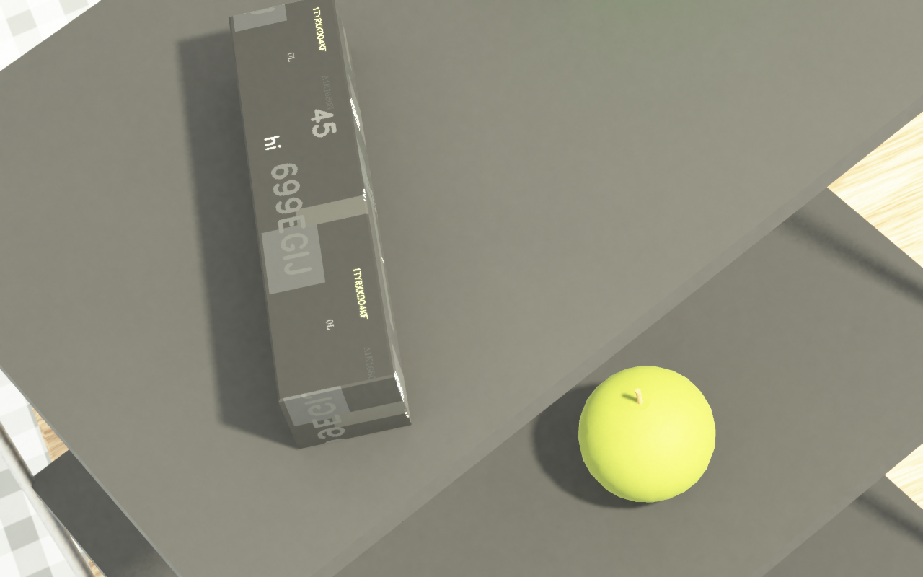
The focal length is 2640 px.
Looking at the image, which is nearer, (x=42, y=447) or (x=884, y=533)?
(x=884, y=533)

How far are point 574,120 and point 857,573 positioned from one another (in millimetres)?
526

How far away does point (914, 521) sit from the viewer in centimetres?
150.2

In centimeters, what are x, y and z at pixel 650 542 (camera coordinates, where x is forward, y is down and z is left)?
(123.2, 11.8, -8.8)

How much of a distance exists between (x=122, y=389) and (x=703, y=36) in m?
0.271

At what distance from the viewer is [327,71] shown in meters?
1.037

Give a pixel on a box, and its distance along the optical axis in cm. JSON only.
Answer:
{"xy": [316, 225], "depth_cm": 99.7}

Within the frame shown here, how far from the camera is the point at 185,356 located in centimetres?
101.8

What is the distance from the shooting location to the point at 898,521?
1504mm

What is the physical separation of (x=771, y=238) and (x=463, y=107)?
0.298m

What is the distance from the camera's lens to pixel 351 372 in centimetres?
95.9

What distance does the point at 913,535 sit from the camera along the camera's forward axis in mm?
1497

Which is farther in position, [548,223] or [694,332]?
[694,332]

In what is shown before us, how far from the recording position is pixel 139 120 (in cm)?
108.6

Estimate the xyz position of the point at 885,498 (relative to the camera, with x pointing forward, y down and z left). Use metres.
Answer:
(1.513, 0.120, -0.242)

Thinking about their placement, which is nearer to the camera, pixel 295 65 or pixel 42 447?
pixel 295 65

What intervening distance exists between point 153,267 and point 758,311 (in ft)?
1.196

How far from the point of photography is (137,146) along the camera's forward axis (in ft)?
3.538
